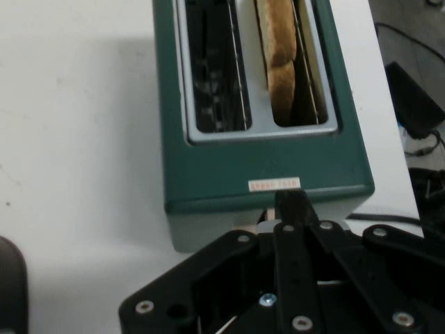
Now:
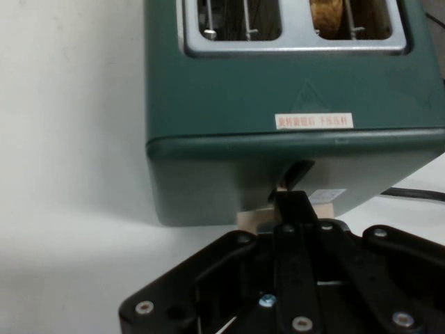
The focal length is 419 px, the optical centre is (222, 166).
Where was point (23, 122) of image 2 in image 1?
[66, 175]
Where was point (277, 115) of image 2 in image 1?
[249, 182]
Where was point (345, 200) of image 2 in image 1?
hidden
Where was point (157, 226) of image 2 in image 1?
[172, 254]
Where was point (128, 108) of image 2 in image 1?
[146, 161]
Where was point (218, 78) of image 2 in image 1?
[210, 158]
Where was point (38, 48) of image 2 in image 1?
[74, 116]
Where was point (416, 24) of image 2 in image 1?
[344, 111]
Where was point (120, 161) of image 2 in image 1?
[142, 203]
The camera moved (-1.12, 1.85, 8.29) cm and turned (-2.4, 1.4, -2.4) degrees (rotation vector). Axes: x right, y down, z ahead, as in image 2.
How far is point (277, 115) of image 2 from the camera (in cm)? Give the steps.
Same point in image 1: (249, 182)
Lens distortion: small
Without the rotation = (249, 182) rotated by (2.4, -1.4, 2.4) degrees = (238, 165)
Disparity in y = 165 − 115 = 50 px
Pixels from centre = 165 − 166 = -1 px
Depth = (focal length × move down − pixels from centre × move ahead) / disparity = (419 × 1.85 − (-1) × 8.29) / 50 = (775.15 − (-8.29)) / 50 = 783.44 / 50 = 15.7 cm
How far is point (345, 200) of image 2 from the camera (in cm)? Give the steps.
Same point in image 1: hidden, so can't triangulate
Depth ≈ 24.0 cm
